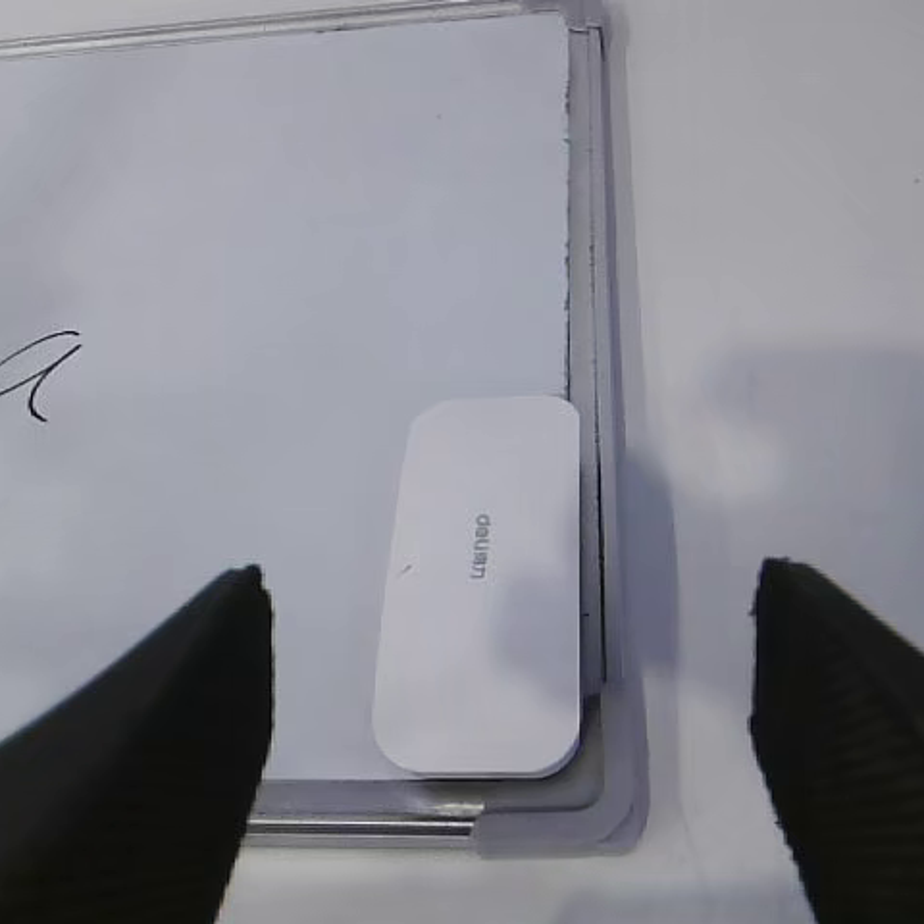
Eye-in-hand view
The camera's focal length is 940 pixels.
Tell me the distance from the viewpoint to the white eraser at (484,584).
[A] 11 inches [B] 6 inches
A
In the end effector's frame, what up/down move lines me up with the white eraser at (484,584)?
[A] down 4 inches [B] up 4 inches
A
